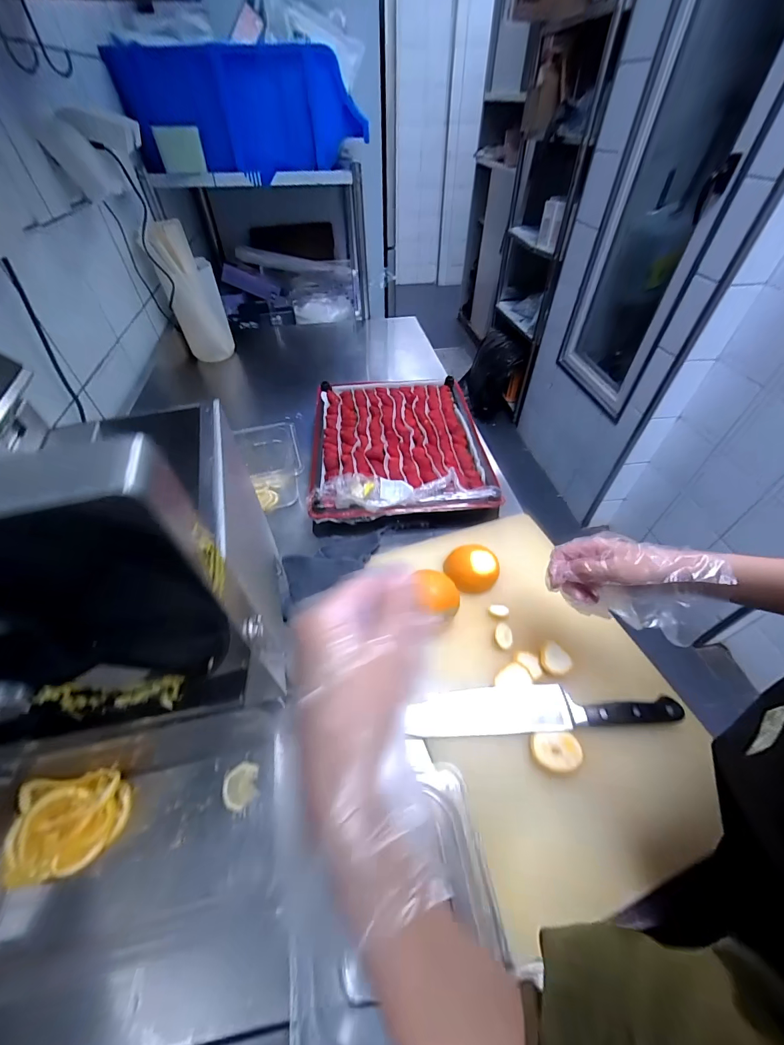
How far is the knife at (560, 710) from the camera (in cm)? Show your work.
Edges: (404, 717), (674, 699)
Actual size across the line of sight ≈ 33.1 cm
Size in pixels = √((674 − 404)² + (717 − 699)²) = 271 px
Focal length ≈ 370 px
Distance from the camera = focal length × actual size ÷ size in pixels = 370 × 33.1 ÷ 271 = 45.2 cm
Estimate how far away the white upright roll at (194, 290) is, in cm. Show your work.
Edges: (162, 220), (222, 361)
Actual size across the line of sight ≈ 42.1 cm
Size in pixels = √((222 − 162)² + (361 − 220)²) = 153 px
Distance from the camera = focal length × actual size ÷ size in pixels = 370 × 42.1 ÷ 153 = 101.8 cm
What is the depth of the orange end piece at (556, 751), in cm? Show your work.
Edges: (530, 753), (583, 754)
Actual size across the line of sight ≈ 6.0 cm
Size in pixels = √((583 − 530)² + (754 − 753)²) = 53 px
Distance from the camera = focal length × actual size ÷ size in pixels = 370 × 6.0 ÷ 53 = 41.9 cm
